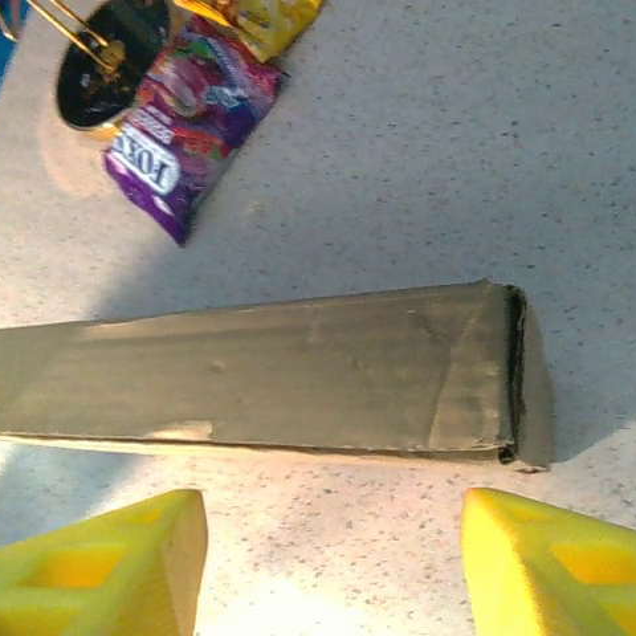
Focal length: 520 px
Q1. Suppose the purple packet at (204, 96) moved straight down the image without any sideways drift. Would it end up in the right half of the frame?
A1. no

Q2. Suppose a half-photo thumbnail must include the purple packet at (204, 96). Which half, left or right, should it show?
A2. left

